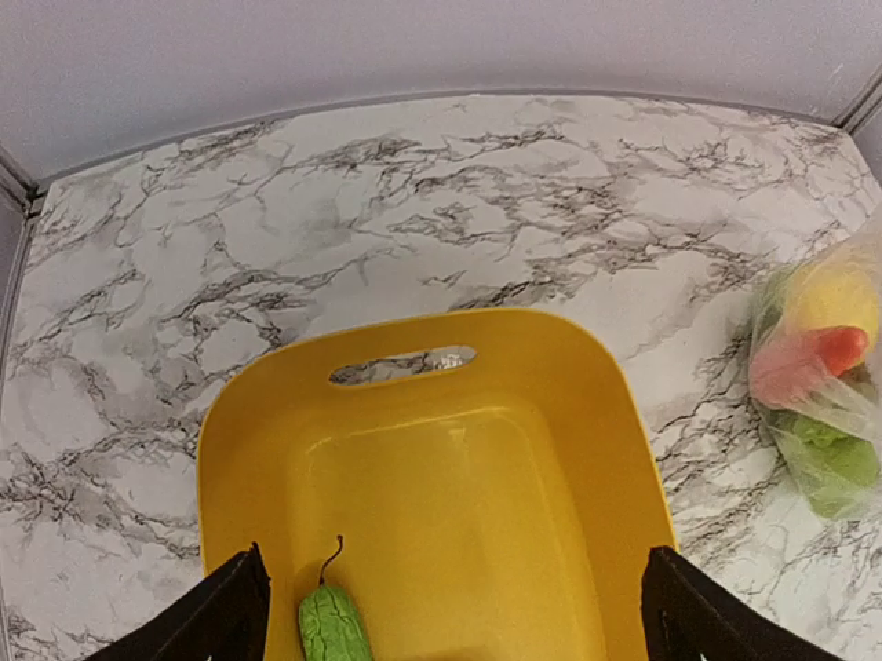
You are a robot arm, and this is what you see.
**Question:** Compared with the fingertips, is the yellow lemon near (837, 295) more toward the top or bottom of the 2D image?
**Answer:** top

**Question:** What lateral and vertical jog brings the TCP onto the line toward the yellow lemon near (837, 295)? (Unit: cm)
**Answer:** right 24.6, up 1.9

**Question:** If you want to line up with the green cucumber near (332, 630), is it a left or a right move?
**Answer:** left

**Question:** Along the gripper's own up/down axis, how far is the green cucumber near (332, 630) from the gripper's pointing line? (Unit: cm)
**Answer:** down 16.4

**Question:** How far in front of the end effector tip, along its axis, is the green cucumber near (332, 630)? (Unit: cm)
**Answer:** 7.6

